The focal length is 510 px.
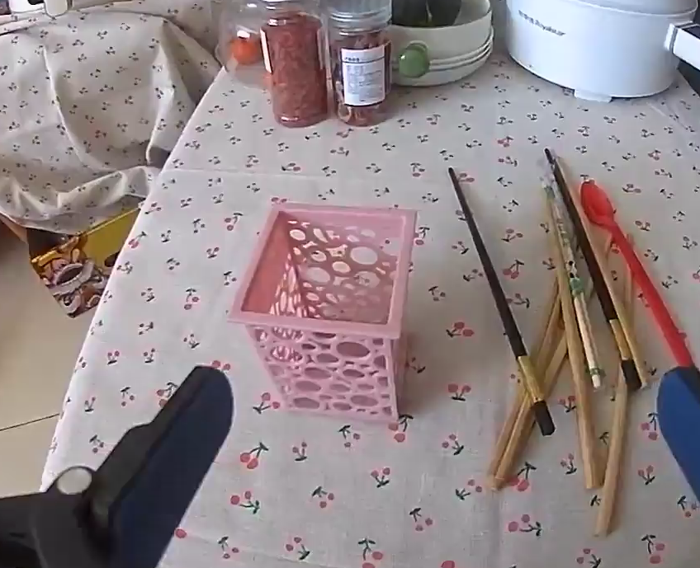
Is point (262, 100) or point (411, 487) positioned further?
point (262, 100)

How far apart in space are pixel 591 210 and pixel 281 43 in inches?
11.78

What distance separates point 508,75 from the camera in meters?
0.51

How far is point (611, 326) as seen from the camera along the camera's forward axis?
0.957ft

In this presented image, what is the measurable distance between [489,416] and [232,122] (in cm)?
37.7

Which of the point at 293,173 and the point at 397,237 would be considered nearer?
the point at 397,237

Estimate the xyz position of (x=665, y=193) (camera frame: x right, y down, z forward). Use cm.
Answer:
(27.5, -7.6, 37.8)

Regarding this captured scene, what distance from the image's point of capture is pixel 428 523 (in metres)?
0.24

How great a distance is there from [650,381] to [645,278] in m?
0.08

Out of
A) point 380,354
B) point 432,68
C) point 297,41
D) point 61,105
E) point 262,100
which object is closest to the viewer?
point 380,354

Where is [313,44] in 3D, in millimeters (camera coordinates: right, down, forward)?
(-39, -209, 414)

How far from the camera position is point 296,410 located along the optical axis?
0.30 meters

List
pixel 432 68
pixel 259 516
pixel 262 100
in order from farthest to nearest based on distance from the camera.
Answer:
pixel 262 100 → pixel 432 68 → pixel 259 516

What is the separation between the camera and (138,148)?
2.202 ft

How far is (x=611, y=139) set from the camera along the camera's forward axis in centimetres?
43.0

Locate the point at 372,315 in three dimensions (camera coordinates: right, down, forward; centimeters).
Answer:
(1.4, 1.9, 31.2)

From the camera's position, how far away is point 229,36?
49.5 cm

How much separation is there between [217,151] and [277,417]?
0.903ft

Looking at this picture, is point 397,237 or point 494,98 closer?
point 397,237

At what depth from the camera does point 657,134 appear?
0.43 metres

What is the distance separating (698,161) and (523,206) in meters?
0.21

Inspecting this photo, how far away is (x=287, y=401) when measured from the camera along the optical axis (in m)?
0.29

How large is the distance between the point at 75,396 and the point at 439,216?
304 mm
